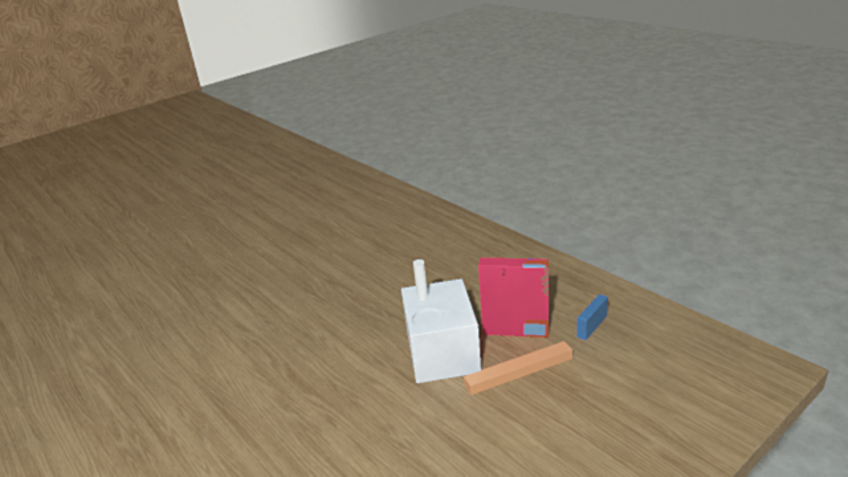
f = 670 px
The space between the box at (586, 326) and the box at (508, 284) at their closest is 3.3 cm.
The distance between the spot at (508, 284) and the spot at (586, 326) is 10.5 cm.
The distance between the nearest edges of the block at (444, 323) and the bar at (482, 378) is 1.0 cm.
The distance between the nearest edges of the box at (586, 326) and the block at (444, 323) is 12.4 cm.
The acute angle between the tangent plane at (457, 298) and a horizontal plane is 0 degrees.
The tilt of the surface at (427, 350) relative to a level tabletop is 90 degrees.
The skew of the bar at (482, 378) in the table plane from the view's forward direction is 72 degrees.
